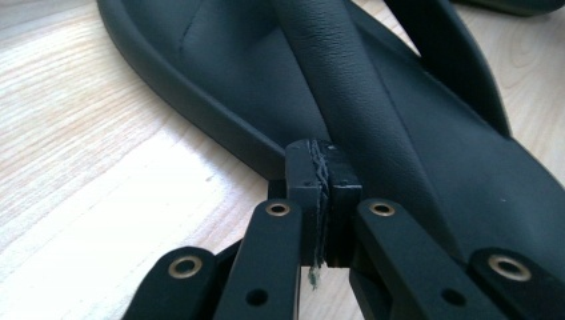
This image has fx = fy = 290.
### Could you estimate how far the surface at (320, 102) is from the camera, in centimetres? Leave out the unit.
9.2

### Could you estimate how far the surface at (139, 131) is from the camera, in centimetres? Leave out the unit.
12.7

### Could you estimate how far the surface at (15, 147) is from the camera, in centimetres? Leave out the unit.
11.2

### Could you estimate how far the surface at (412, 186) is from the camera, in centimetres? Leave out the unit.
8.4

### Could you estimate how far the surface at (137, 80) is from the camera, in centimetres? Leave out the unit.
13.5

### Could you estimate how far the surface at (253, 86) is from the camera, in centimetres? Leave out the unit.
13.9

